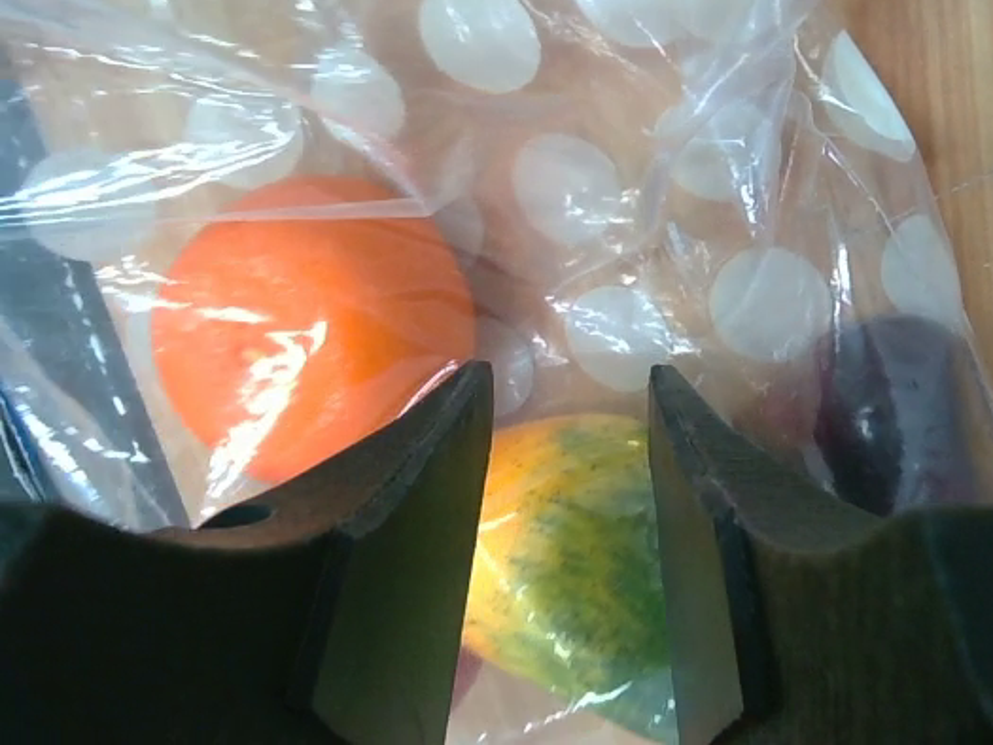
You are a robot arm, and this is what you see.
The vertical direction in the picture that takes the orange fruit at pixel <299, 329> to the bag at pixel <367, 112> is up.
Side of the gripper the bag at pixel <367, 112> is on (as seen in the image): left
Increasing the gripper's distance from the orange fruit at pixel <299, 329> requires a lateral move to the right.
